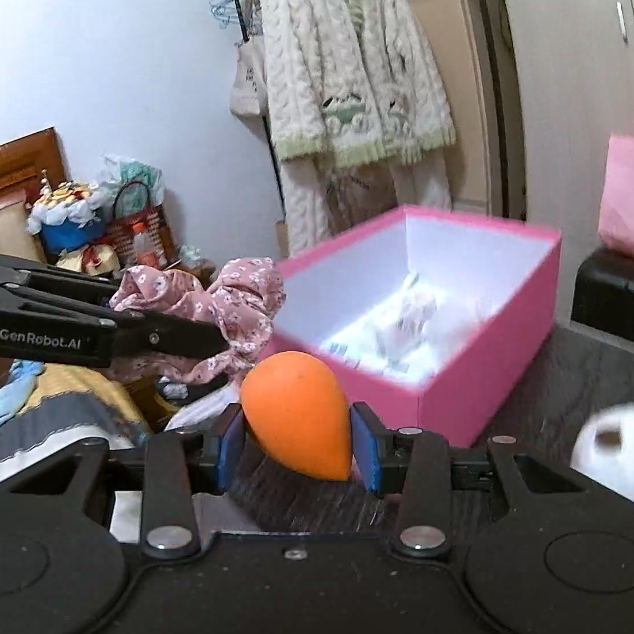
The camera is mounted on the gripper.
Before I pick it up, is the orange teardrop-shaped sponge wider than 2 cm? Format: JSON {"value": true}
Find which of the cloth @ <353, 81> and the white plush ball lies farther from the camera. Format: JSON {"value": "cloth"}
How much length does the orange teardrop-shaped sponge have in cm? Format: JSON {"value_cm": 4.4}
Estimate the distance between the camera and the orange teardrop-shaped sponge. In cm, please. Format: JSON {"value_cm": 13.0}
